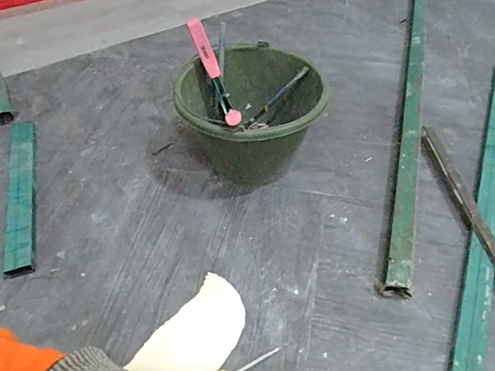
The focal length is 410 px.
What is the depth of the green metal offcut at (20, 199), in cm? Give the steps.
Endpoints: (20, 121), (19, 275)
Physical span ~ 27.3 cm
Span in pixels = sqrt((20 - 19)**2 + (275 - 121)**2) = 154 px
Depth = focal length * physical span / span in pixels = 410 * 27.3 / 154 = 72.7 cm
